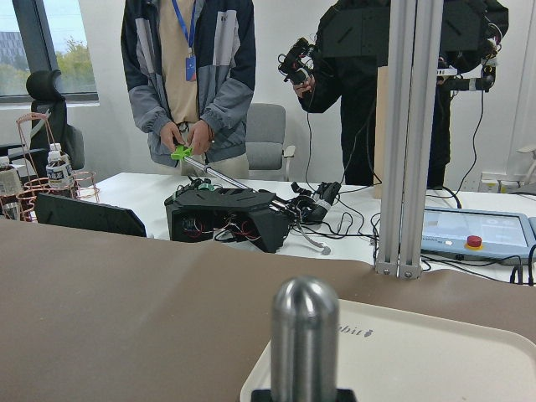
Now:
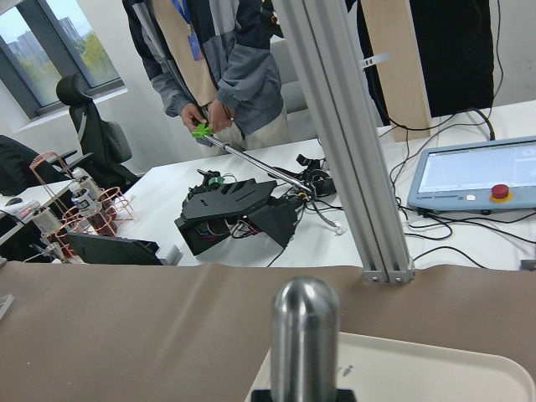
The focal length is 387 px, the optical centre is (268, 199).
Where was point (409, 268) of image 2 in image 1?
[419, 266]
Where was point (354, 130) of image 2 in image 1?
[419, 121]
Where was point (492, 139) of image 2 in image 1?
[460, 208]
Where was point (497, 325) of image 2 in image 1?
[497, 314]
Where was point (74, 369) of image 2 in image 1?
[47, 308]
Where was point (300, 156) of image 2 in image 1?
[294, 183]
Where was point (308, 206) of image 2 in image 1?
[294, 228]
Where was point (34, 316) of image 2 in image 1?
out of view
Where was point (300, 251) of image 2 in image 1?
hidden
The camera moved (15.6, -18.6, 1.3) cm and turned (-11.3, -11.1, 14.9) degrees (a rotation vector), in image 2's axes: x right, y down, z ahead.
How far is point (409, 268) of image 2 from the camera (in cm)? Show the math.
In image 1: (419, 266)
Lens distortion: small
Corrected for the turn = (419, 266) rotated by (11.3, 11.1, -14.9) degrees = (516, 137)
Disparity in y = 137 − 268 = -131 px
Pixels from centre = 137 − 199 = -62 px
Depth = (focal length × move down − pixels from centre × move ahead) ÷ disparity = (387 × (-18.6) − (-62) × 1.3) ÷ (-131) = (-7198.2 − (-80.6)) ÷ (-131) = -7117.6 ÷ (-131) = 54.3 cm
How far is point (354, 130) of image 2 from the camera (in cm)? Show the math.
In image 1: (419, 121)
Lens distortion: small
Corrected for the turn = (419, 121) rotated by (11.3, 11.1, -14.9) degrees = (487, -30)
Disparity in y = -30 − 130 = -160 px
Pixels from centre = -30 − 199 = -229 px
Depth = (focal length × move down − pixels from centre × move ahead) ÷ disparity = (387 × (-18.6) − (-229) × 1.3) ÷ (-160) = (-7198.2 − (-297.7)) ÷ (-160) = -6900.5 ÷ (-160) = 43.1 cm
